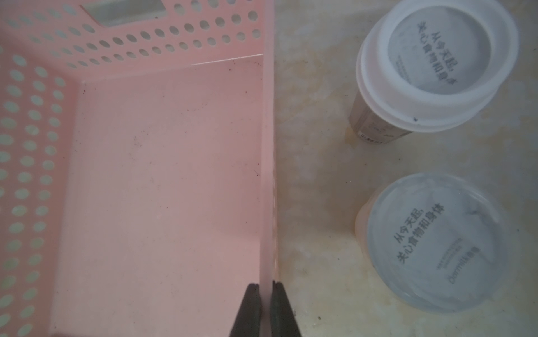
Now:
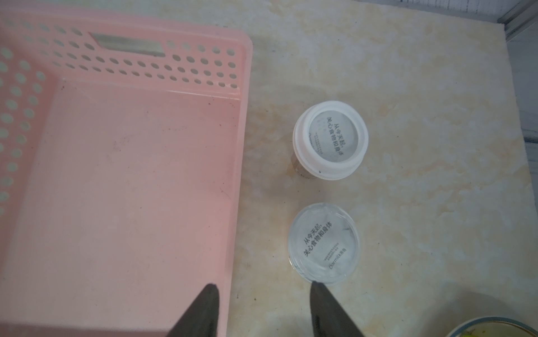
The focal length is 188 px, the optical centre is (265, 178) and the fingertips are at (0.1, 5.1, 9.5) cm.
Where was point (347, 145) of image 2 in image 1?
[464, 65]
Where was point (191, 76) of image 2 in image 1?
[202, 35]
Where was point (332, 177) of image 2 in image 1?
[441, 124]
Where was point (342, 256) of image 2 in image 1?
[472, 261]
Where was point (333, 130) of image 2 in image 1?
[430, 46]
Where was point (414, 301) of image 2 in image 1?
out of view
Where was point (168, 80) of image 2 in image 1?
[179, 50]
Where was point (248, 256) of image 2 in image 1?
[303, 259]
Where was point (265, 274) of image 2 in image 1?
[330, 283]
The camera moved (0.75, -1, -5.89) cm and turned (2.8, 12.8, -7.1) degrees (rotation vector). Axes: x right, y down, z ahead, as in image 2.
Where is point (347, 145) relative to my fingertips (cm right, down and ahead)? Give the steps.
Same point in image 1: (464, 65)
Lens distortion: small
Without the rotation = (464, 65) rotated by (-2.8, -12.8, 7.1) degrees = (397, 114)
Shift in x = 397 - 347 = 50 px
Pixels from centre = 397 - 265 = 132 px
Depth = (focal length · move right - pixels from centre · move ahead) / shift = (188 · 0.75 - 132 · (-5.89)) / 50 = (141 - (-777.48)) / 50 = 918.48 / 50 = 18.4 cm
Right of the camera ≈ 8.0 cm
Down from the camera ≈ -2.9 cm
Offset = (right, down, depth) - fingertips = (8.0, -2.9, 18.4) - (0.1, 5.1, 9.5) = (7.9, -8.0, 8.9) cm
Would closing now pinch that exact spot? no
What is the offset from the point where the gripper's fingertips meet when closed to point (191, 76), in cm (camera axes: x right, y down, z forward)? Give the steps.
Same point in image 1: (202, 35)
Lens distortion: small
Without the rotation = (202, 35) rotated by (-2.8, -12.8, 7.1) degrees = (174, 27)
Shift in y = 27 - 76 = -49 px
Pixels from centre = 27 - 178 = -151 px
Depth = (focal length · move down - pixels from centre · move ahead) / shift = (188 · (-1) - (-151) · (-5.89)) / (-49) = (-188 - 889.39) / (-49) = -1077.39 / (-49) = 22.0 cm
Right of the camera ≈ -8.7 cm
Down from the camera ≈ -11.1 cm
Offset = (right, down, depth) - fingertips = (-8.7, -11.1, 22.0) - (0.1, 5.1, 9.5) = (-8.8, -16.2, 12.5) cm
Would closing now pinch that exact spot? no
